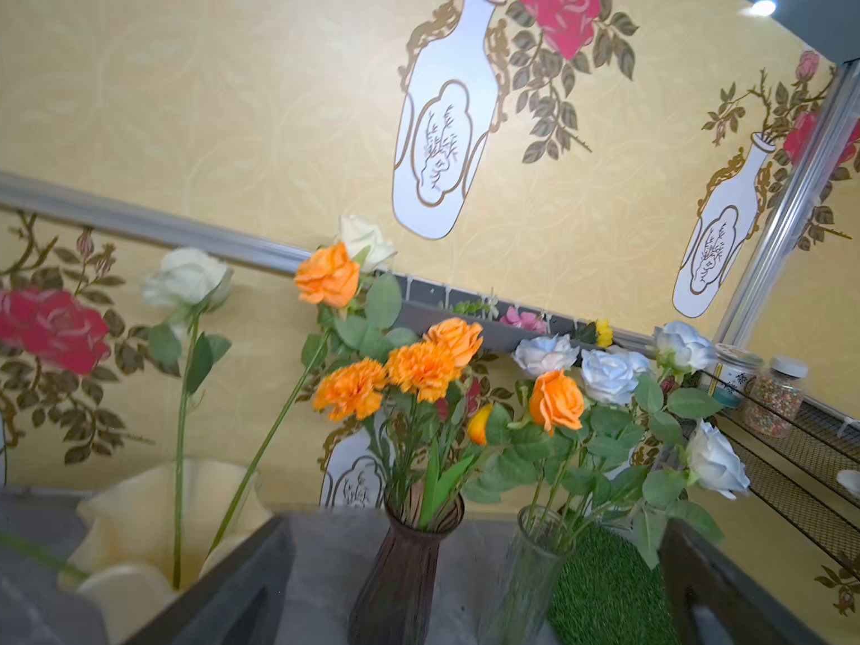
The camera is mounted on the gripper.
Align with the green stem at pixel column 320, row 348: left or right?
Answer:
left
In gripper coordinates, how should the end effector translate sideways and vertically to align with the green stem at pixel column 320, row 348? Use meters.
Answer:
0.173 to the left, then 0.129 down
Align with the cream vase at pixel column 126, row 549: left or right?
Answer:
left
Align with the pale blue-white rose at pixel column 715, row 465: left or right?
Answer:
right
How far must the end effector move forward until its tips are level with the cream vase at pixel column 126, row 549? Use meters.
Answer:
0.153
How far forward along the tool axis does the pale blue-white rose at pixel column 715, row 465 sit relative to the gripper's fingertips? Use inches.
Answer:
9.0
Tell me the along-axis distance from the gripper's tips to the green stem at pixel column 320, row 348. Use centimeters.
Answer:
31.3
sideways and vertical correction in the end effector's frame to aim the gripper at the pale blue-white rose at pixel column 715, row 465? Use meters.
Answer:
0.258 to the right, then 0.214 down
